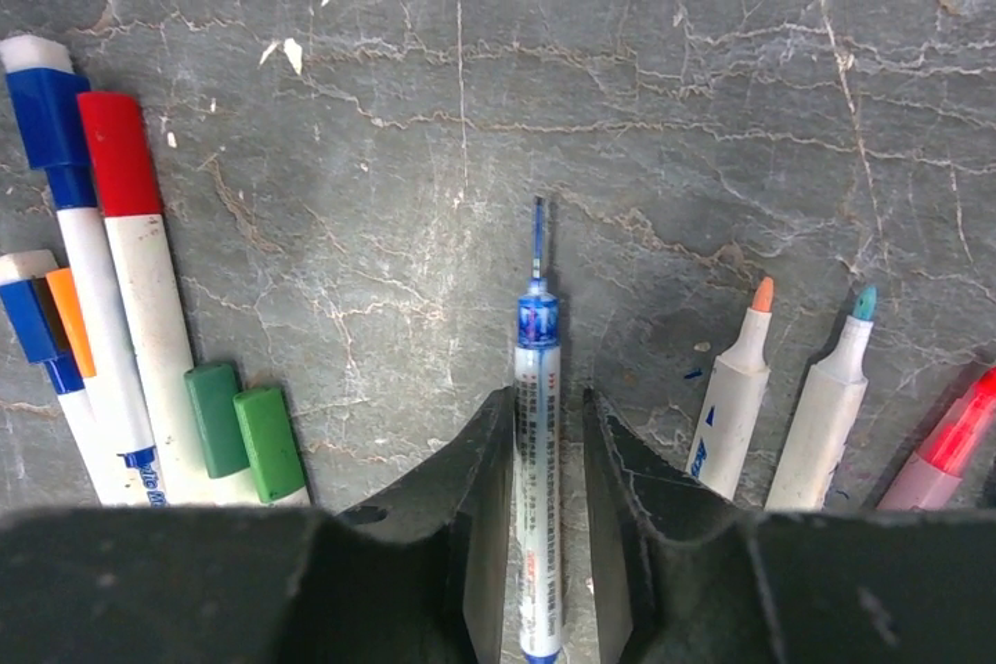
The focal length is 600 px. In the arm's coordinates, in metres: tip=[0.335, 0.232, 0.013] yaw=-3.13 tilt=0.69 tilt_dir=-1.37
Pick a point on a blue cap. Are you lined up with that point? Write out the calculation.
Blue cap: at (43, 89)
Where the gripper would land if lowered vertically: (549, 401)
Error right in the picture ≈ -0.126 m
Error up in the picture ≈ 0.075 m
Picture right, in the arm's axes = (cos(yaw), sin(yaw)) = (cos(-3.13), sin(-3.13)) = (-1.000, -0.012)
Picture up, in the arm's axes = (-sin(yaw), cos(yaw)) = (0.012, -1.000)
Move = error right · picture right + error up · picture up = -0.126 · (-1.000, -0.012) + 0.075 · (0.012, -1.000) = (0.127, -0.073) m
Target = tip + move = (0.335, 0.232) + (0.127, -0.073) = (0.462, 0.159) m
Distance to move = √(0.127² + (-0.073)²) = 0.146 m
Lined up (within 0.02 m)? 0.146 ≥ 0.02, so no
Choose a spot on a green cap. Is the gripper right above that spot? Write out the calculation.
Green cap: at (259, 404)
Where the gripper would land if lowered vertically: (549, 401)
Error right in the picture ≈ -0.080 m
Error up in the picture ≈ -0.005 m
Picture right, in the arm's axes = (cos(yaw), sin(yaw)) = (cos(-3.13), sin(-3.13)) = (-1.000, -0.012)
Picture up, in the arm's axes = (-sin(yaw), cos(yaw)) = (0.012, -1.000)
Move = error right · picture right + error up · picture up = -0.080 · (-1.000, -0.012) + (-0.005) · (0.012, -1.000) = (0.080, 0.006) m
Target = tip + move = (0.335, 0.232) + (0.080, 0.006) = (0.415, 0.238) m
Distance to move = √(0.080² + 0.006²) = 0.080 m
Lined up (within 0.02 m)? 0.080 ≥ 0.02, so no
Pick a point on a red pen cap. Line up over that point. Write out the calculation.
Red pen cap: at (112, 116)
Where the gripper would land if lowered vertically: (549, 401)
Error right in the picture ≈ -0.111 m
Error up in the picture ≈ 0.069 m
Picture right, in the arm's axes = (cos(yaw), sin(yaw)) = (cos(-3.13), sin(-3.13)) = (-1.000, -0.012)
Picture up, in the arm's axes = (-sin(yaw), cos(yaw)) = (0.012, -1.000)
Move = error right · picture right + error up · picture up = -0.111 · (-1.000, -0.012) + 0.069 · (0.012, -1.000) = (0.112, -0.068) m
Target = tip + move = (0.335, 0.232) + (0.112, -0.068) = (0.447, 0.164) m
Distance to move = √(0.112² + (-0.068)²) = 0.131 m
Lined up before moving (within 0.02 m)? 0.131 ≥ 0.02, so no
